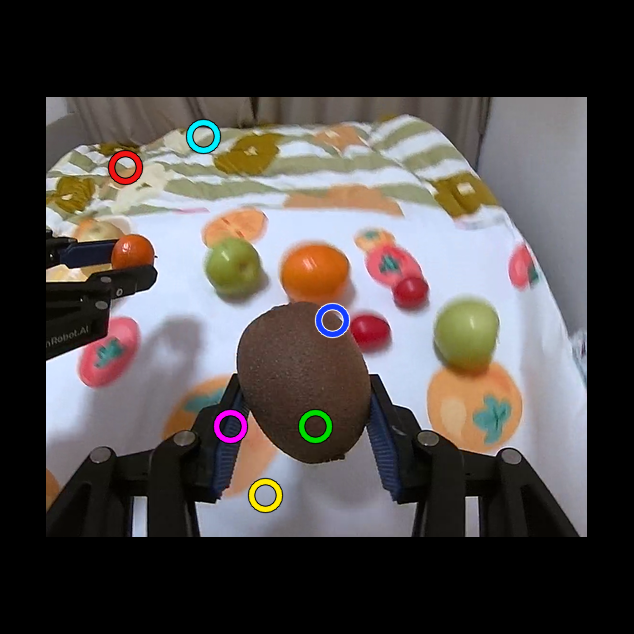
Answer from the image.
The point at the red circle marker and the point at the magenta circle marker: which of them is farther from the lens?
The point at the red circle marker.
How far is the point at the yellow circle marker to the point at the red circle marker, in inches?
Around 54.4 inches.
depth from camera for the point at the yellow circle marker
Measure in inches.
Approximately 6.6 inches.
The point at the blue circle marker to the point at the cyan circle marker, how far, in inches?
About 49.7 inches.
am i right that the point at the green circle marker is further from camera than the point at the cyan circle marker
No.
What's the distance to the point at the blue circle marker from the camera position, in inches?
4.3 inches.
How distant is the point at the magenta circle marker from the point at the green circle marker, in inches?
It comes to 1.1 inches.
